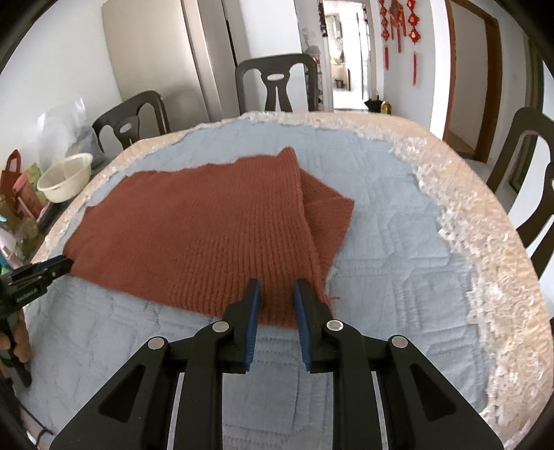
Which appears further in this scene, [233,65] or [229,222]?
[233,65]

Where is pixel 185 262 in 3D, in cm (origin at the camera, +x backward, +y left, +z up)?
(-15.8, 7.1, -2.3)

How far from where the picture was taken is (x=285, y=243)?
145mm

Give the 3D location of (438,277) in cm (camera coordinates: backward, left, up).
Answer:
(-12.5, -12.5, -3.5)

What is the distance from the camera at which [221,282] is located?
0.459ft

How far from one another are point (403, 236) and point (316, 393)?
0.453 ft

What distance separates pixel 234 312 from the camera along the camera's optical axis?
90 millimetres

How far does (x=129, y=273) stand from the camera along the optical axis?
6.37 inches

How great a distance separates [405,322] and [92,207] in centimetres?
43.8

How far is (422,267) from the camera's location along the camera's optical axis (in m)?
0.134

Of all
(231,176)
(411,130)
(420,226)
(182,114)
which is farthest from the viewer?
(182,114)

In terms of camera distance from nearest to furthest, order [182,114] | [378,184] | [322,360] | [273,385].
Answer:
1. [322,360]
2. [273,385]
3. [378,184]
4. [182,114]

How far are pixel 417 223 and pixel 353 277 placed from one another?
88mm

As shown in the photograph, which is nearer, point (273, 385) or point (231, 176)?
point (273, 385)

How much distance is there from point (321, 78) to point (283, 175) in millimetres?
3085

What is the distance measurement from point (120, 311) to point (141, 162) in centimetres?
36.2

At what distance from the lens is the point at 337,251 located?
159 millimetres

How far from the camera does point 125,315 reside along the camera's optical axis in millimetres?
141

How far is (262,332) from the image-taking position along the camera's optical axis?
12.5cm

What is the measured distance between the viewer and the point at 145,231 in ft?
0.636

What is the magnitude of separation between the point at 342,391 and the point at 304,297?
55 mm

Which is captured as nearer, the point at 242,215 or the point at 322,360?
the point at 322,360

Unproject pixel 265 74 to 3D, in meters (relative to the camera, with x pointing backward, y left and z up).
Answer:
(-0.802, 0.043, 0.745)
